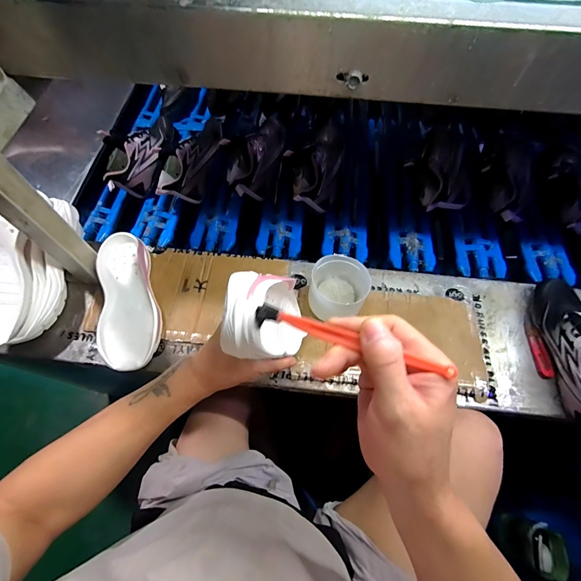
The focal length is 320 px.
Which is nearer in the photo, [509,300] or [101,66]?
[509,300]

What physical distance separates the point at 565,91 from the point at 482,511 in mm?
524

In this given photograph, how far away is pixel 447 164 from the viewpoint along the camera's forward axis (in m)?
0.684

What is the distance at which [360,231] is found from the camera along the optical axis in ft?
2.254

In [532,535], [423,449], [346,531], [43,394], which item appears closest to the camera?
[423,449]

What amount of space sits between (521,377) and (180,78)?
2.123ft

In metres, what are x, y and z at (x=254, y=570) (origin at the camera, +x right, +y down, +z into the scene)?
(-0.033, 0.258, 0.294)

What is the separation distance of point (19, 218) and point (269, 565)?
510 mm

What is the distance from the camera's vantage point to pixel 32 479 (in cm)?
31.8

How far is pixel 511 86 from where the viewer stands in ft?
1.099

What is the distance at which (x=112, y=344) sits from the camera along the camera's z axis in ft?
1.650

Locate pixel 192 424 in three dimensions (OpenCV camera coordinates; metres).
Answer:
(-0.189, 0.257, 0.613)

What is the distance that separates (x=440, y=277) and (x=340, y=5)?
0.452 metres

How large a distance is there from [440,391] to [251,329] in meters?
0.144

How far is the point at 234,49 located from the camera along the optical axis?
12.97 inches

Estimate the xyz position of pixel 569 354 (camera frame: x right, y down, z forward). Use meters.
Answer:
(0.421, 0.097, 0.482)

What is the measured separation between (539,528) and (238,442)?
2.259 ft

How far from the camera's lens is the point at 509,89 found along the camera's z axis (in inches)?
13.31

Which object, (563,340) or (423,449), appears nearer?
(423,449)

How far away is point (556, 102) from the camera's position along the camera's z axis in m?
0.344

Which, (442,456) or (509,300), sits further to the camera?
(509,300)

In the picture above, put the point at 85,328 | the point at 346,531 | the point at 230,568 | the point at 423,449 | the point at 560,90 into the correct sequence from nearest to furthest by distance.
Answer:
the point at 423,449 → the point at 230,568 → the point at 560,90 → the point at 346,531 → the point at 85,328

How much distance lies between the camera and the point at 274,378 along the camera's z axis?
1.694 feet
